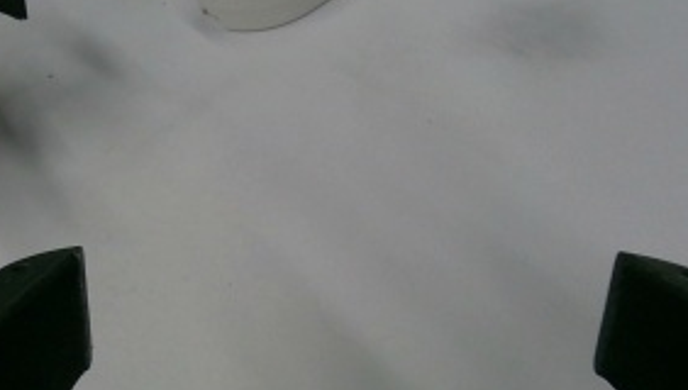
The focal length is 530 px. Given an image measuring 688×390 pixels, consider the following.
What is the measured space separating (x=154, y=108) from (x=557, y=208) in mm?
226

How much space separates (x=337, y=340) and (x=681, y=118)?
177mm

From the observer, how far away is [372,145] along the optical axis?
0.267 metres

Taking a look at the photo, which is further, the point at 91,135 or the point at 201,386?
the point at 91,135

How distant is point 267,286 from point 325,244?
32 millimetres

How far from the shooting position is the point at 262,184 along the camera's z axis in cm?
26.3

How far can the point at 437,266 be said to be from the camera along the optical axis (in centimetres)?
22.1

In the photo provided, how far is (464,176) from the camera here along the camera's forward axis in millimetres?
246

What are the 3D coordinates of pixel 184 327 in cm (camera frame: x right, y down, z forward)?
(-7.0, 5.8, 22.2)

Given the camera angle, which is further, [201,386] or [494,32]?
[494,32]

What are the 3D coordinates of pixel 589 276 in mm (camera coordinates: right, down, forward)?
(92, 31, 209)

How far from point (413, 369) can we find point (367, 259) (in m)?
0.051

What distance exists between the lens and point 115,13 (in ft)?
1.265

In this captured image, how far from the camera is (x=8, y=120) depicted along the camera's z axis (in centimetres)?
33.2

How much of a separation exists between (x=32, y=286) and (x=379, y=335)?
0.502 ft

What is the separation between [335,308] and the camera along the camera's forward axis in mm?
217

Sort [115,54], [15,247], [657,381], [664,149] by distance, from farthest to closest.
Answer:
[115,54], [15,247], [664,149], [657,381]

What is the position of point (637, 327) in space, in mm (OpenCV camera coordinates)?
(47, 21, 89)

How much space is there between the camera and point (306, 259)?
23.3 cm

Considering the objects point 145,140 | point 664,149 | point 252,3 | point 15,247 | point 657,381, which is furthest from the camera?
point 252,3

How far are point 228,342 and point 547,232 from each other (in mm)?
138

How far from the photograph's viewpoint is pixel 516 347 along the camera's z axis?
19.7cm
